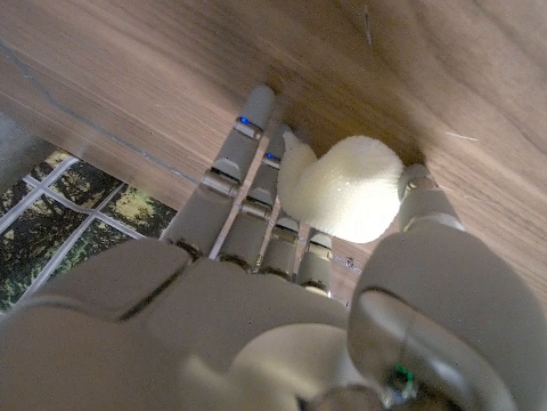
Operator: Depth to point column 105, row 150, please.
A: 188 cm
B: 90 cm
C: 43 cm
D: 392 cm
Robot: C: 43 cm
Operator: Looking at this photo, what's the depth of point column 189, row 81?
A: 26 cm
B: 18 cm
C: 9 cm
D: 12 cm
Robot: B: 18 cm
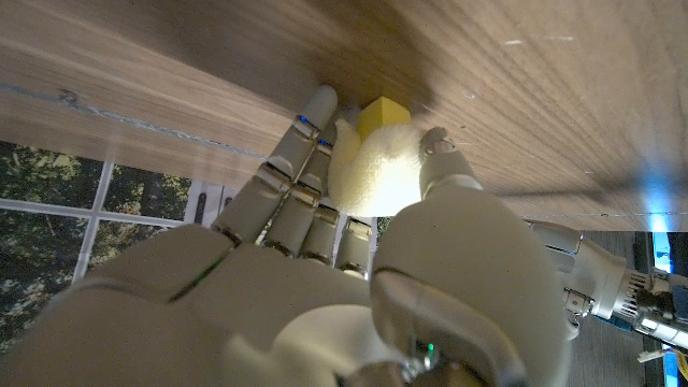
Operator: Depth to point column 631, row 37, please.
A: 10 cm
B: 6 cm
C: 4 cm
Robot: A: 10 cm
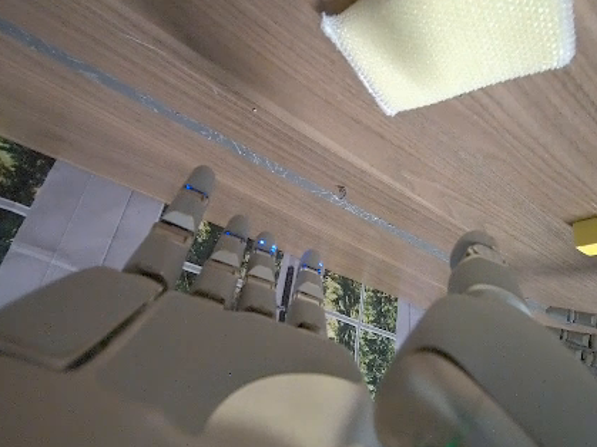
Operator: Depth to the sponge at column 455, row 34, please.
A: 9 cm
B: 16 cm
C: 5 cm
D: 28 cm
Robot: B: 16 cm
